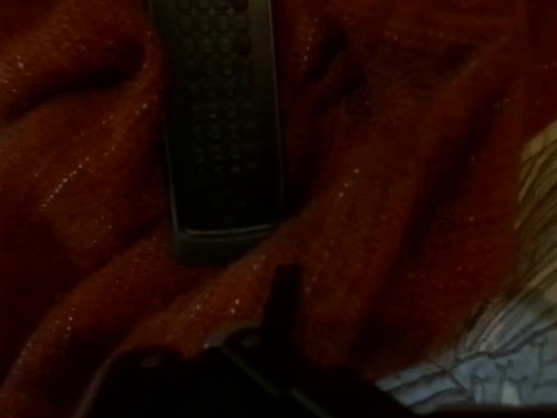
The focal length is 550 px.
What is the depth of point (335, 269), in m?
0.184
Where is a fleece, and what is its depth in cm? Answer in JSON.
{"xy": [69, 171], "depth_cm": 22.0}
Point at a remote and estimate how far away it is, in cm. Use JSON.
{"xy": [222, 109], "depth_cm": 22.6}
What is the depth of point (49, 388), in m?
0.253
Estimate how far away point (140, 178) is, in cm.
22.7
